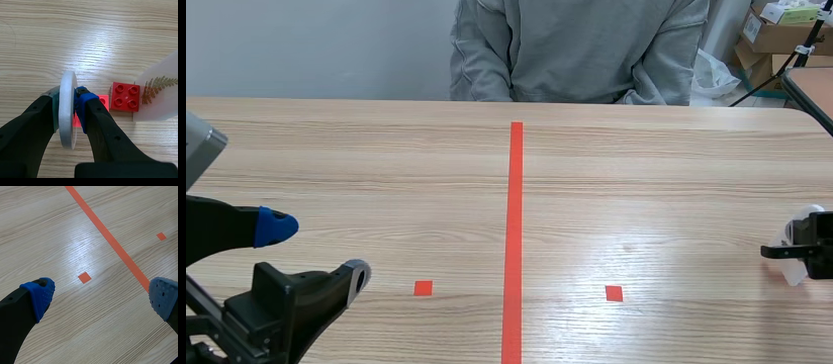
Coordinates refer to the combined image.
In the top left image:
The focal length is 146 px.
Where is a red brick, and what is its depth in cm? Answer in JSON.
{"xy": [125, 97], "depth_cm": 17.3}
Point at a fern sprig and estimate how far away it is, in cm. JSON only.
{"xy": [158, 86], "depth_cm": 13.0}
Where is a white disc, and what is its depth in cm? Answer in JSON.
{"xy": [67, 83], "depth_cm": 10.0}
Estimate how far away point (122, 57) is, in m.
0.212
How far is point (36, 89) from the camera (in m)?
0.190
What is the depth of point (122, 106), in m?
0.171
